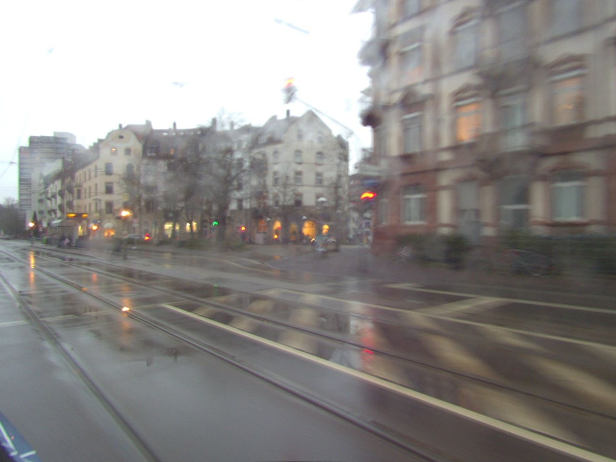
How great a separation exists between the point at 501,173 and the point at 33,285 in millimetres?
18283

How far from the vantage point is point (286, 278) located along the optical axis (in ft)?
39.1

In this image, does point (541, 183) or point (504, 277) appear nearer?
point (504, 277)

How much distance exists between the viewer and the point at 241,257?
75.9ft

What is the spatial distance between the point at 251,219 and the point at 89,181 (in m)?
35.7

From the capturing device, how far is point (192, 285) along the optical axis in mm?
10705

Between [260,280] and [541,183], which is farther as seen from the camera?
[541,183]

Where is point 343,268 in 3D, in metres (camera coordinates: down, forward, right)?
(1.51, 15.98, 1.48)

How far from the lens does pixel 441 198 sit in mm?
19531

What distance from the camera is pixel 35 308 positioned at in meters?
7.56

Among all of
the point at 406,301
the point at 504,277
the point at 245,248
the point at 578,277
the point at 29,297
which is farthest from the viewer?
the point at 245,248

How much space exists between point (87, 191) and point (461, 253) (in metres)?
79.2

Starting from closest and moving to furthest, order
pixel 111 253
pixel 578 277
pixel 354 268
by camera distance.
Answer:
pixel 578 277 < pixel 354 268 < pixel 111 253

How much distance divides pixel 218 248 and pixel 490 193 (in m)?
21.8

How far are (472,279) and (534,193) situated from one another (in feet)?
25.4

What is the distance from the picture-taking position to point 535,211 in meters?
16.3

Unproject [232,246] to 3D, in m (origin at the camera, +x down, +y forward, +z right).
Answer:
(1.31, 32.22, -6.35)

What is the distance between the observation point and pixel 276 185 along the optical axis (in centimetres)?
6093

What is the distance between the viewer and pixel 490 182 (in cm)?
1777

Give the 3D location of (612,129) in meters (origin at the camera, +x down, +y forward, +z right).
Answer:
(-3.64, 14.33, 11.19)

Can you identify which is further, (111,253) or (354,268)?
(111,253)

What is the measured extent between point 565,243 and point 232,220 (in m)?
58.7

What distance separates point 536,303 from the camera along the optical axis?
1229cm
